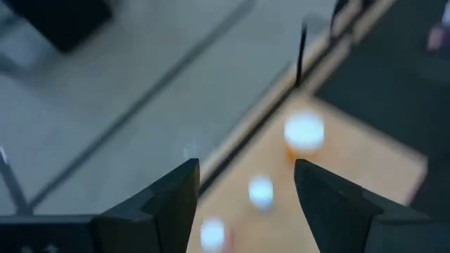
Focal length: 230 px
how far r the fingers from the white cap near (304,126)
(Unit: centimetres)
17.7
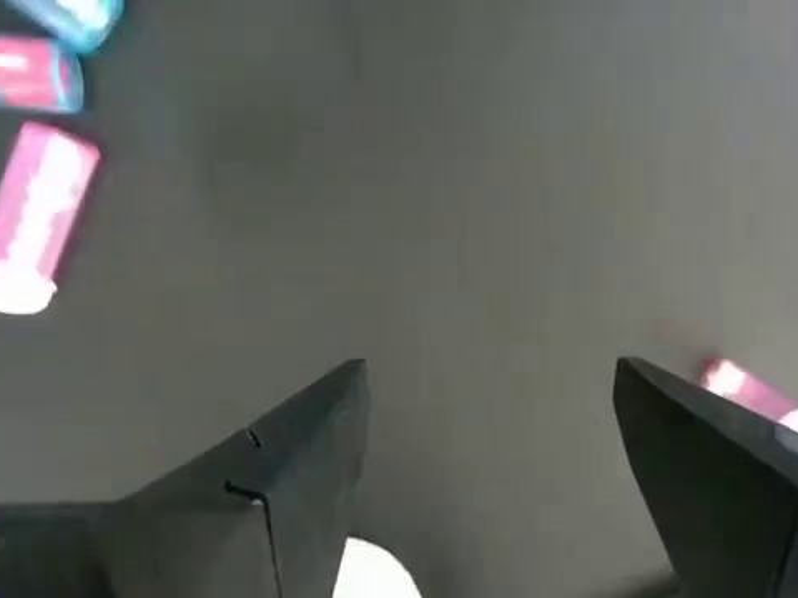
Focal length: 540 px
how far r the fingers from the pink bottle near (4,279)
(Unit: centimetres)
19.6
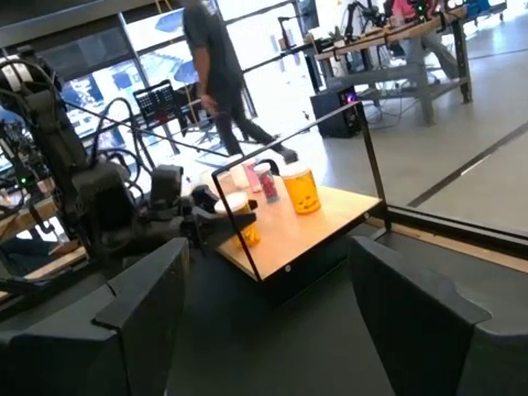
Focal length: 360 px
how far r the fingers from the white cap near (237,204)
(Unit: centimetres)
34.3
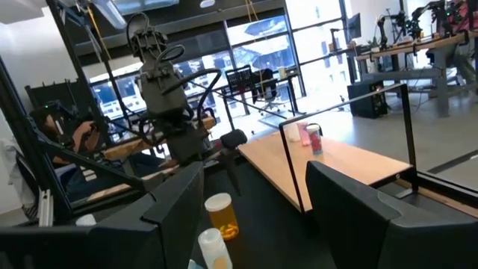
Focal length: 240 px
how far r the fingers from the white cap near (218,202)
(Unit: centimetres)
31.0
